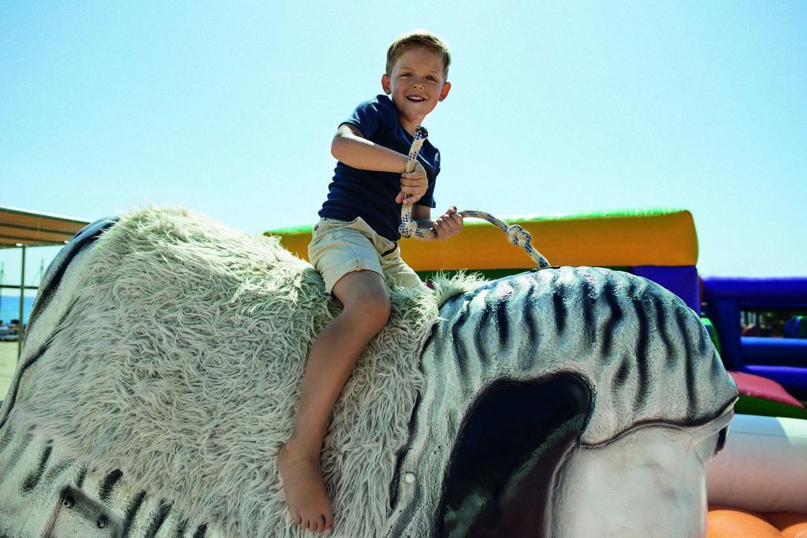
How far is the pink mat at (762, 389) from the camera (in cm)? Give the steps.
Edges: (730, 372), (804, 407)
Physical size: about 36.3 cm
Size in pixels = sqrt((804 - 730)^2 + (407 - 372)^2) = 82 px
Focal length: about 520 px
Distance from the camera = focal length * physical size / size in pixels = 520 * 36.3 / 82 = 230.2 cm
